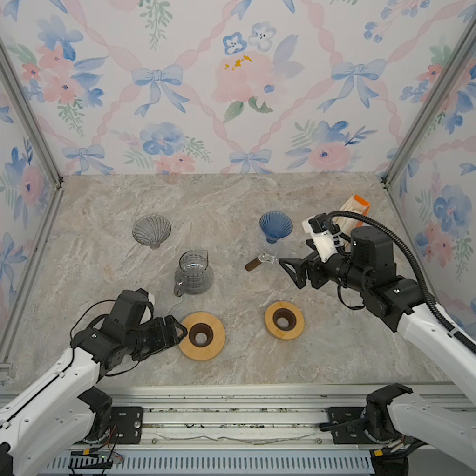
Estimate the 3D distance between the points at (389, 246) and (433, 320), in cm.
12.9
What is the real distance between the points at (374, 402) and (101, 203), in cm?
91.9
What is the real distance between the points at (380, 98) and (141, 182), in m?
0.798
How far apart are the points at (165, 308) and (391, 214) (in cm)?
78.7
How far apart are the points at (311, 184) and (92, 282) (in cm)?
79.0
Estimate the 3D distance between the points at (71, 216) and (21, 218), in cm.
14.4
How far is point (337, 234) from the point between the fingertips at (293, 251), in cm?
14.7
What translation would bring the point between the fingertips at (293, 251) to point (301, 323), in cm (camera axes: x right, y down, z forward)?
4.2, 19.0, 8.1
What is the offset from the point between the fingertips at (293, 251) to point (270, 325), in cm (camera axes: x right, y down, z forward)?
-3.6, 19.5, 7.7
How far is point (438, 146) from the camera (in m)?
1.022
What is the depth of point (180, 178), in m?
1.240
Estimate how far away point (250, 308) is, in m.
0.927
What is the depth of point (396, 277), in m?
0.616
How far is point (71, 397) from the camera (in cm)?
53.5
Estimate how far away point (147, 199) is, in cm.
117.2
